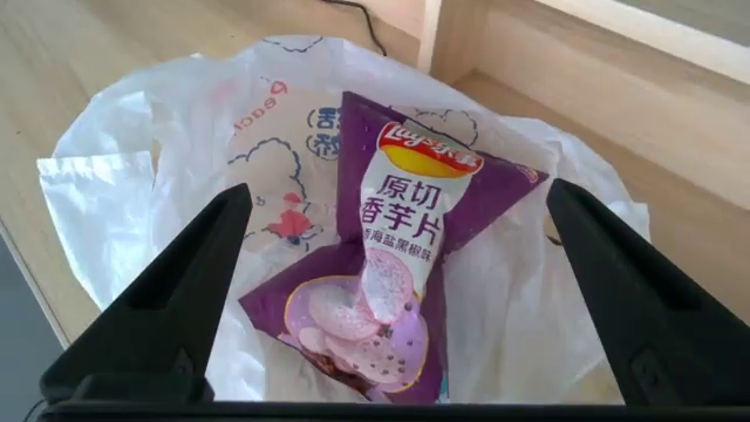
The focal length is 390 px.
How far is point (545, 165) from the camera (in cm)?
28.4
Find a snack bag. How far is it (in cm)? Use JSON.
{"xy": [353, 305], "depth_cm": 21.5}
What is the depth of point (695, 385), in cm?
6.4
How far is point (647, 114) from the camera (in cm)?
37.1
